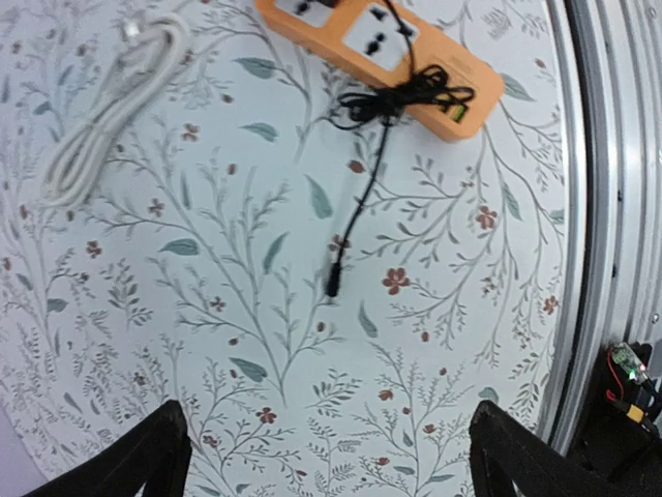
> Compared with the jaws, is the orange power strip located at (357, 35) on the left or the right? Reply in plain English.
Looks like right.
> What is the remaining forward travel for the fingers to reach the orange power strip located at (357, 35)? Reply in plain English.
151 mm more.
> Please report the up or down distance, in the wrist camera image, between the gripper's pointing line and the orange power strip located at (357, 35). Reply in plain English.
Moving 120 mm up aligns it.
